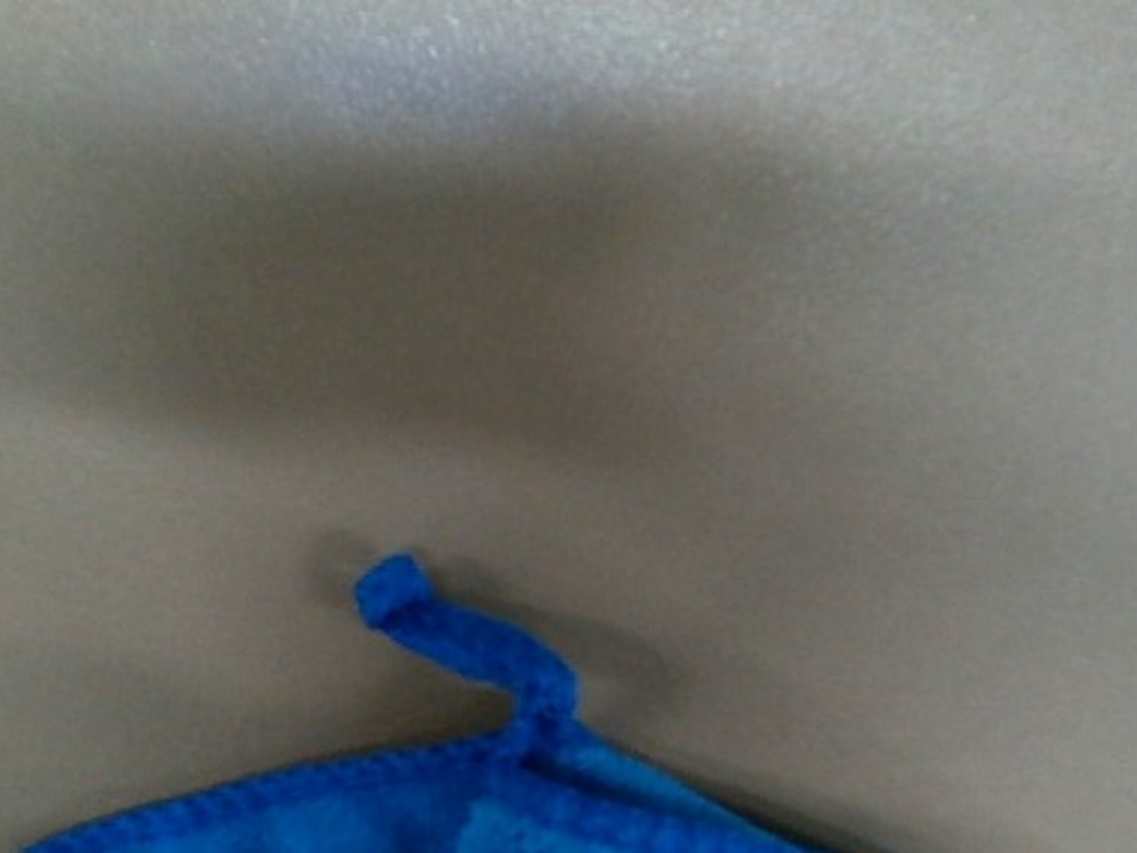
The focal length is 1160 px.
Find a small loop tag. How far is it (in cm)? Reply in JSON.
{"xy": [486, 650], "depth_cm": 14.3}
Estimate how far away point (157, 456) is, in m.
0.14
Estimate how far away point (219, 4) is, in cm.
12.5
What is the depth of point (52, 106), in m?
0.13
